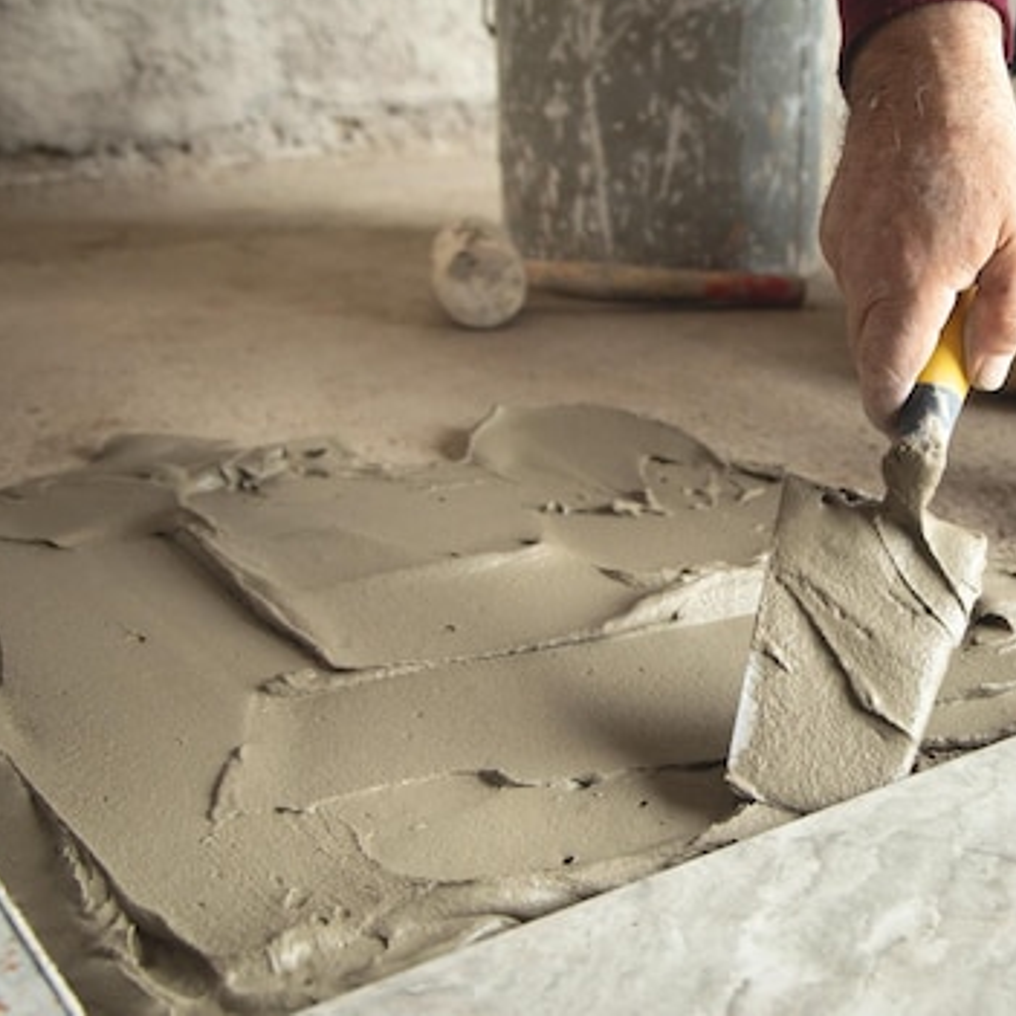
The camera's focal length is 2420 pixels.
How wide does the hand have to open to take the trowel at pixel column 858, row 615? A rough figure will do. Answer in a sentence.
The real-world width of the trowel at pixel column 858, row 615 is close to 3 inches.

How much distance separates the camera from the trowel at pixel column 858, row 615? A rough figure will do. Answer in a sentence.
The trowel at pixel column 858, row 615 has a depth from the camera of 39 inches.

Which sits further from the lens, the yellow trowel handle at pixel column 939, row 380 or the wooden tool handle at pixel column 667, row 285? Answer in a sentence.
Comparing the wooden tool handle at pixel column 667, row 285 with the yellow trowel handle at pixel column 939, row 380, the object at greater depth is the wooden tool handle.

